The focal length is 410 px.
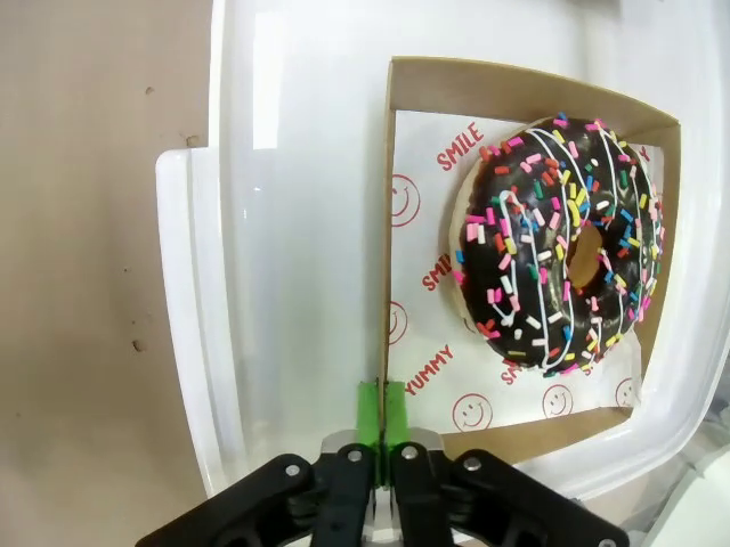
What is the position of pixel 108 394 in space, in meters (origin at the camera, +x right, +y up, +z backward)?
(-0.108, -0.048, -0.146)

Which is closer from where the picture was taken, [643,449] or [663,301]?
[663,301]

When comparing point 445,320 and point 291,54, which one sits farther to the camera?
point 445,320

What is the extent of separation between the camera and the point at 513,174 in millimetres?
109

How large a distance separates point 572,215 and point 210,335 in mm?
117

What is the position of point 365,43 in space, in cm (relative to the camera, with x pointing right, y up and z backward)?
(0.0, 8.2, -12.5)

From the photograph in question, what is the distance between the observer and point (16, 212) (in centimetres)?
11.9

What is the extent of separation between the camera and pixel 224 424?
13.1 cm

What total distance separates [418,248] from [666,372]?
0.192m

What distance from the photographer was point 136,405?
0.149 metres

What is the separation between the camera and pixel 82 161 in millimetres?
121

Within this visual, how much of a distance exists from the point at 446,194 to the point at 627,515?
32.4 centimetres

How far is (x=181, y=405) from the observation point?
153mm

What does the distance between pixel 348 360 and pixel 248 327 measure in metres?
0.040

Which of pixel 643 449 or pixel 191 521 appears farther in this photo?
pixel 643 449

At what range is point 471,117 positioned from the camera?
0.129 meters

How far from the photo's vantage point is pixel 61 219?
0.124 metres
